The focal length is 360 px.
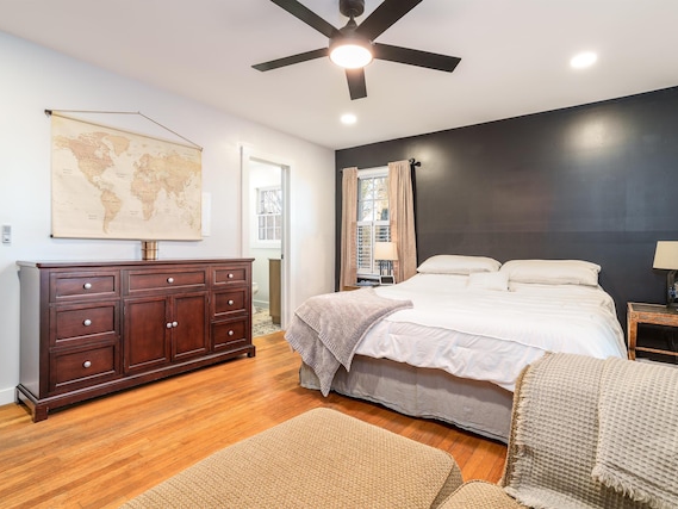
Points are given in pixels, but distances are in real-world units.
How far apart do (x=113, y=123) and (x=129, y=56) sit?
1.81 ft

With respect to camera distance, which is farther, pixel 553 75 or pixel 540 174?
pixel 540 174

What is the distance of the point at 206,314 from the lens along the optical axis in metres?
3.19

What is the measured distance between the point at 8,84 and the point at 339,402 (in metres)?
3.16

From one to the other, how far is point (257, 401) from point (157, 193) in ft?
6.65

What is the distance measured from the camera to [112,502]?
5.12ft

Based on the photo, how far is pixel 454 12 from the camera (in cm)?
216

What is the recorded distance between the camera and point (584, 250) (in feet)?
11.5

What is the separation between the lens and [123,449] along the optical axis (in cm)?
196

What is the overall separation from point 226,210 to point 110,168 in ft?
3.73

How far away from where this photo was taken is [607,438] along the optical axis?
2.57ft

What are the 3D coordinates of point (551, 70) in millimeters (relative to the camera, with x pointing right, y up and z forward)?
(1718, 1486, 2842)

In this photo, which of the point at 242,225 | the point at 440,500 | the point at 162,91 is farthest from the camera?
the point at 242,225

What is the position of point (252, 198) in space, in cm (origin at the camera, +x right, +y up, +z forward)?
(-152, 98, 630)

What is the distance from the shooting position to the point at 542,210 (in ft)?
12.3

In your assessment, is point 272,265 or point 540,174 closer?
point 540,174

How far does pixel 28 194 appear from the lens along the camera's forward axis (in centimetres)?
259

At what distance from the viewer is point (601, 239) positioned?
11.2 ft

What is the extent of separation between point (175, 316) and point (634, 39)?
3.94m

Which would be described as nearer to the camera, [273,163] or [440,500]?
[440,500]

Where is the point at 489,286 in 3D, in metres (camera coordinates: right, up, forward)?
(1.38, -0.29, 3.23)

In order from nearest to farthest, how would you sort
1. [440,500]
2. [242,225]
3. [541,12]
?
[440,500], [541,12], [242,225]

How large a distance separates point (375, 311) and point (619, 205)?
2728mm
